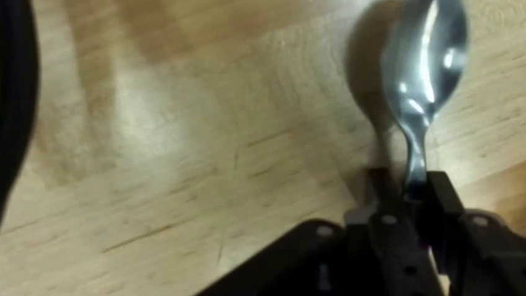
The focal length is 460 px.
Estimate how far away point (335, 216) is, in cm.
16.9
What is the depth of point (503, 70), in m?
0.17
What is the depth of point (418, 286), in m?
0.09
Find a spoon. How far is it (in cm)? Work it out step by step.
Pixel: (423, 59)
Endpoints: (382, 74), (449, 97)
Size in pixels = √((449 − 382)² + (97 − 74)²) = 71 px
Actual size ≈ 2.5 cm
Depth = focal length × actual size / size in pixels = 460 × 2.5 / 71 = 16.2 cm
